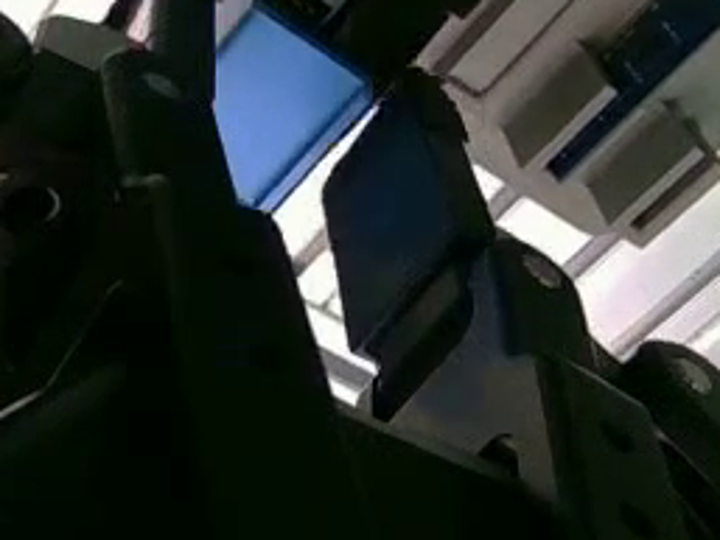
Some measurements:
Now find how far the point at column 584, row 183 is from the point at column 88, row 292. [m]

They're about 0.278 meters apart.

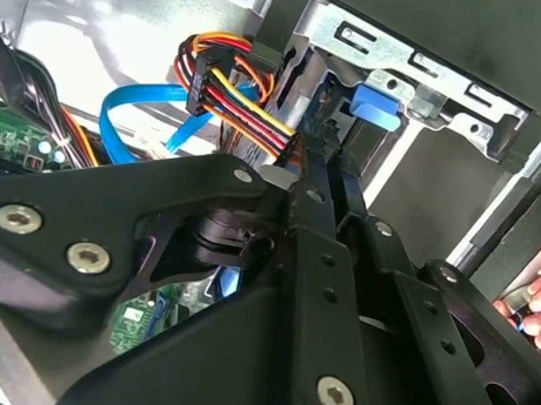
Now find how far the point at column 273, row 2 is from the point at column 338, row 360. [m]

They're about 0.096 meters apart.

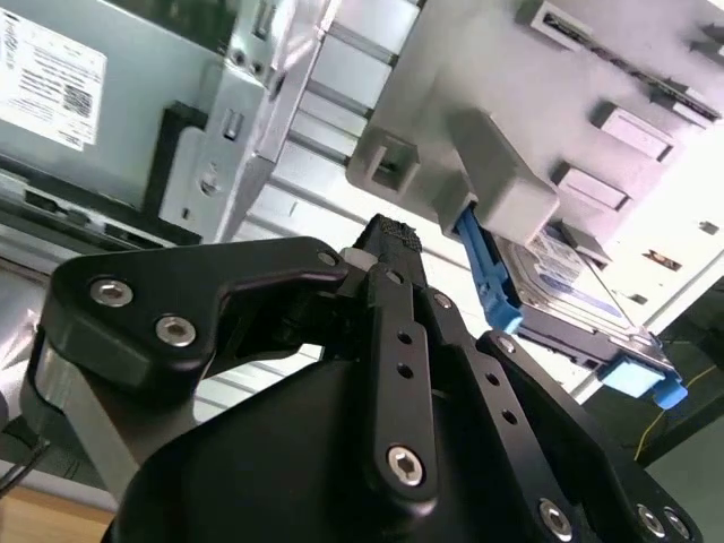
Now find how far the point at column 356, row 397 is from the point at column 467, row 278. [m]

They're about 0.330 meters apart.

